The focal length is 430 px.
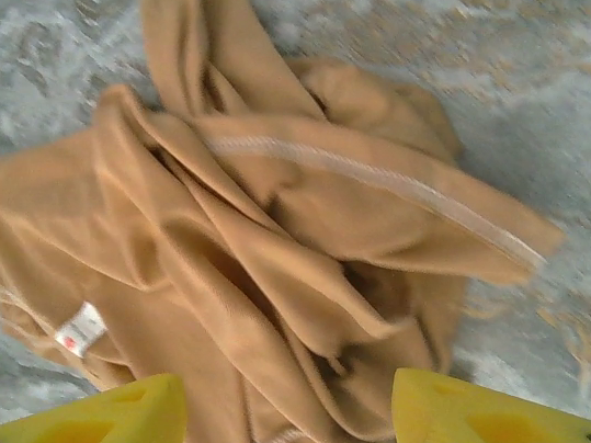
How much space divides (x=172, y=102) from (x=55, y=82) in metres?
0.129

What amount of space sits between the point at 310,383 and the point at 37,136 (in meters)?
0.268

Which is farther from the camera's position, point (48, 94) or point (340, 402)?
point (48, 94)

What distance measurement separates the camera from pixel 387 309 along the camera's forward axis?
185mm

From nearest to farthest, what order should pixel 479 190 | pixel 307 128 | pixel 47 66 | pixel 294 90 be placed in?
pixel 479 190 → pixel 307 128 → pixel 294 90 → pixel 47 66

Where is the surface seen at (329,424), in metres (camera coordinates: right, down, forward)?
(0.015, 0.090, 0.188)

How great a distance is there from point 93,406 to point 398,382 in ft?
0.194

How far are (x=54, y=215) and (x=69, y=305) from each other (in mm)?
67

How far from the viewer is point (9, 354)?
388mm

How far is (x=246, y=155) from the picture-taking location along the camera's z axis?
19.0cm

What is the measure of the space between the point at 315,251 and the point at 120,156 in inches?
4.37

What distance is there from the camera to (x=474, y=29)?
171mm

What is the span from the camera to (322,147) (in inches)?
6.89

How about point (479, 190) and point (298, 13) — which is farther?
point (298, 13)

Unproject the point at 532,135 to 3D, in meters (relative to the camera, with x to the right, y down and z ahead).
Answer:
(0.092, -0.034, 0.169)

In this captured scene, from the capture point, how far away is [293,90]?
19.7 cm

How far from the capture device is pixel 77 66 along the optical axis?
0.912 ft

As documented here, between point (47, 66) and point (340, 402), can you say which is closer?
point (340, 402)

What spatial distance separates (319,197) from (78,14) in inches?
8.34

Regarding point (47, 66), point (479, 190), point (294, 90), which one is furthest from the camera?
point (47, 66)

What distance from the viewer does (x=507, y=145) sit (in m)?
0.173

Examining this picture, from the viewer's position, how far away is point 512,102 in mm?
170

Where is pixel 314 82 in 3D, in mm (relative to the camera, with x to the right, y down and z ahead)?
(8, -63, 196)
